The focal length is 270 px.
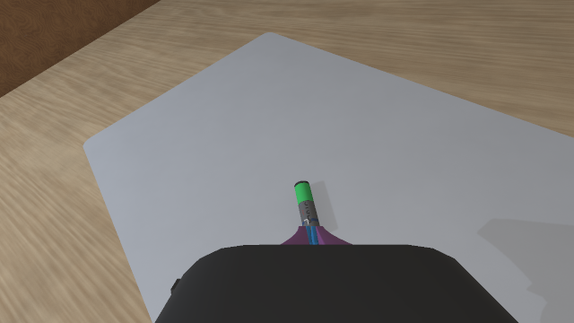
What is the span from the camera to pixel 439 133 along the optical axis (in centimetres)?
26.3

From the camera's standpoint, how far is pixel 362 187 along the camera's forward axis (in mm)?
244

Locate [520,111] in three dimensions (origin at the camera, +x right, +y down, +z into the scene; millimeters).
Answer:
(228, -49, 260)

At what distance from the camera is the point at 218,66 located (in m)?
0.446

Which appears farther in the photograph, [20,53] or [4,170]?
[20,53]

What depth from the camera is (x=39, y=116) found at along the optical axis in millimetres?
472

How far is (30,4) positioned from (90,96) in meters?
0.294

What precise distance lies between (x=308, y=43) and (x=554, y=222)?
37.2cm

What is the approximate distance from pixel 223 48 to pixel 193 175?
11.56 inches

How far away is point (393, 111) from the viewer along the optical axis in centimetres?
29.5

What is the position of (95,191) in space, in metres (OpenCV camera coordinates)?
(-0.228, 0.036, 0.317)

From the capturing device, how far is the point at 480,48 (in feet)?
1.093

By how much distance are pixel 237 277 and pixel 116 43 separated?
2.455 feet

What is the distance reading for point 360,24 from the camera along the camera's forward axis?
0.436m

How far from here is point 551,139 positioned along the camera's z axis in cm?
23.4

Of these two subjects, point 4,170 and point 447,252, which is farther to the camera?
point 4,170

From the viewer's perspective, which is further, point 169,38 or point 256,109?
point 169,38
